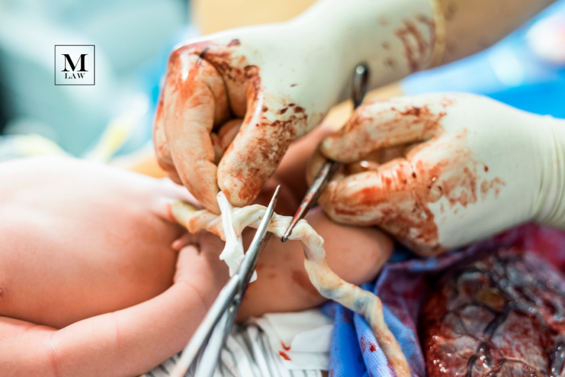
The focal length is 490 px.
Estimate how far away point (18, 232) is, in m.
0.242
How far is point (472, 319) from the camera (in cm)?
26.0
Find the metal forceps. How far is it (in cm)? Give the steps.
Location: (328, 164)
Endpoints: (284, 240), (367, 68)
Size in pixels = √((367 - 284)² + (240 - 68)²) = 191 px
True size ≈ 10.5 cm
Depth = focal length · true size / size in pixels = 490 · 10.5 / 191 = 26.9 cm
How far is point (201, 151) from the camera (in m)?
0.240
